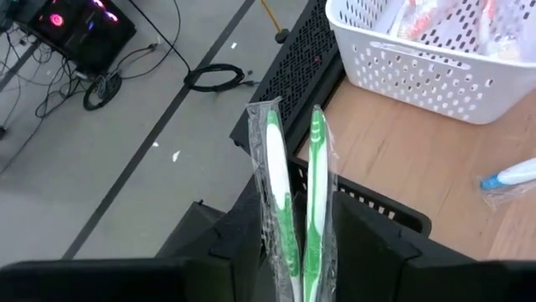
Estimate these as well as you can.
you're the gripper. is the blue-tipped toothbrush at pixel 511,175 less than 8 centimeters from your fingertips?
No
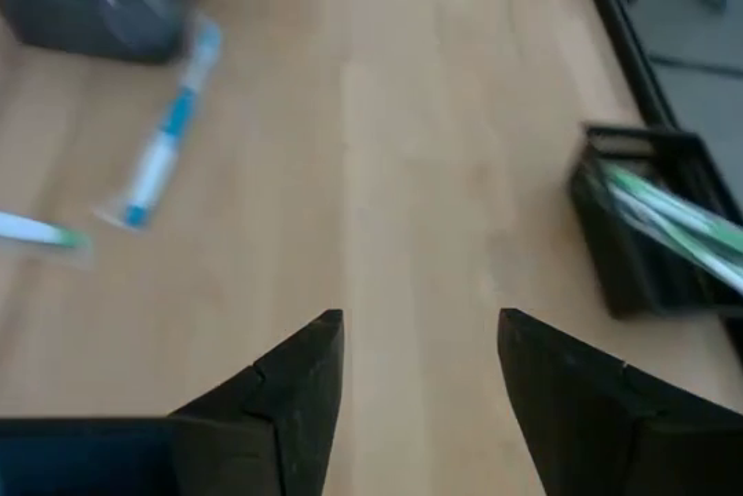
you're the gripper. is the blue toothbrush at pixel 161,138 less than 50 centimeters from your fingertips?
Yes
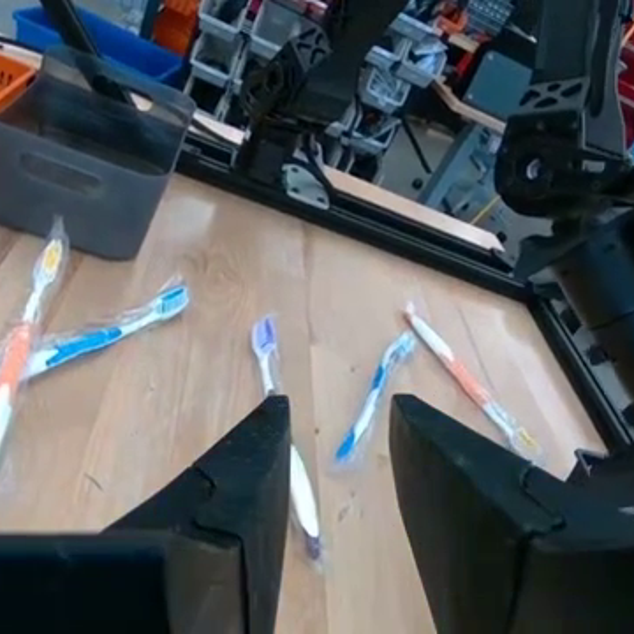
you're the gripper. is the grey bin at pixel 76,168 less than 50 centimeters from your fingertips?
Yes
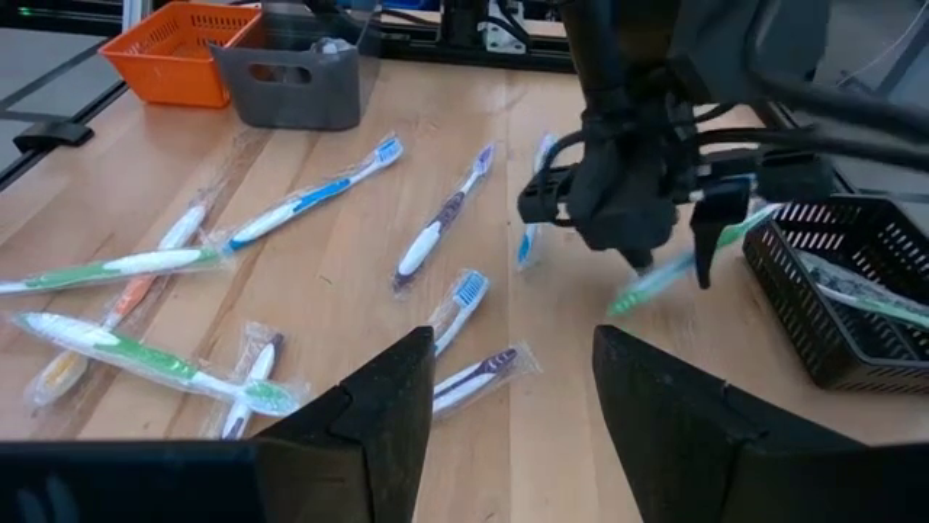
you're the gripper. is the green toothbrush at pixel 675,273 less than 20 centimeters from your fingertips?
No
